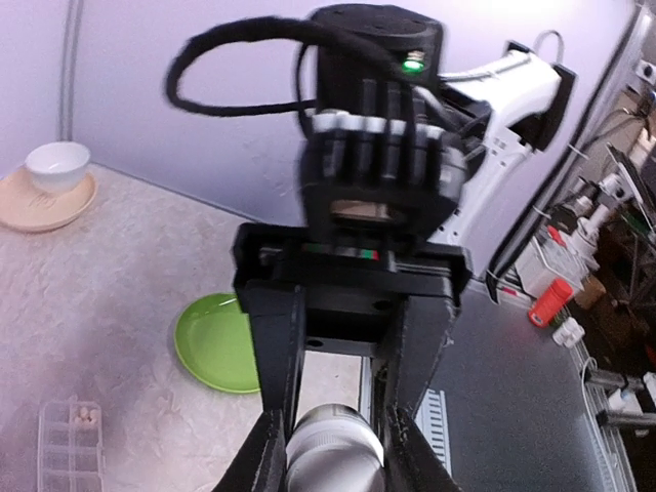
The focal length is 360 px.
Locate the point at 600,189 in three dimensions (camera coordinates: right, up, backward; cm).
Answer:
(58.2, 12.4, -62.1)

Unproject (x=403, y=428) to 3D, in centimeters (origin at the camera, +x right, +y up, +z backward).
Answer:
(1.8, -4.4, -7.9)

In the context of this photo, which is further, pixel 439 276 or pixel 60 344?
pixel 60 344

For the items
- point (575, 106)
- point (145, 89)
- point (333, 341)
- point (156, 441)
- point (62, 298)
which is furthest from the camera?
point (145, 89)

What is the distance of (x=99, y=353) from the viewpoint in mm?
350

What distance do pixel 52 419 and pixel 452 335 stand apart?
58.9 cm

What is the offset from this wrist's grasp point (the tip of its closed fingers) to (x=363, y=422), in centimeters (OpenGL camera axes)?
(0.9, -0.3, -0.7)

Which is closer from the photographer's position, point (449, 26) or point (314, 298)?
point (314, 298)

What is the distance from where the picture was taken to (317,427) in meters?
0.095

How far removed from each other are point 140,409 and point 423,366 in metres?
0.336

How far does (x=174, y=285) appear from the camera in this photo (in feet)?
1.558

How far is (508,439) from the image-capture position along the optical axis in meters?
0.440

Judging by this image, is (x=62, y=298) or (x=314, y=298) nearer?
(x=314, y=298)

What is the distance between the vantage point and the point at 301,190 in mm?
71

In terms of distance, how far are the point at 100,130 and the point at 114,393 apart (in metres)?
0.605

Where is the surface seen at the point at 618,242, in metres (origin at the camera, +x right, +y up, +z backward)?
(3.128, 0.046, -3.046)

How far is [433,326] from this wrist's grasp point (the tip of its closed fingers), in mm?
52

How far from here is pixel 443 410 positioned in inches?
17.85

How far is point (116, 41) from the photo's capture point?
552 millimetres

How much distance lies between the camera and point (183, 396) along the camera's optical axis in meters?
0.356

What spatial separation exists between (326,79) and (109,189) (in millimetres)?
585

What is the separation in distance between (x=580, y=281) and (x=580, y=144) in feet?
1.121

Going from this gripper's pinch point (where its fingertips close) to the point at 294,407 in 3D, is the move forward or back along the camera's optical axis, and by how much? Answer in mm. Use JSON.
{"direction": "forward", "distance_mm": 24}

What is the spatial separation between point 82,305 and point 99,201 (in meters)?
0.238

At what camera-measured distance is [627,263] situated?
2.884m

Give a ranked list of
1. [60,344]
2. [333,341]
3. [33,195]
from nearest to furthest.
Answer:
1. [333,341]
2. [60,344]
3. [33,195]

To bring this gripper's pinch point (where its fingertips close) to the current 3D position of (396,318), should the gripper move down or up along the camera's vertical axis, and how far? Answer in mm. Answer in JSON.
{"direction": "up", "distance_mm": 24}
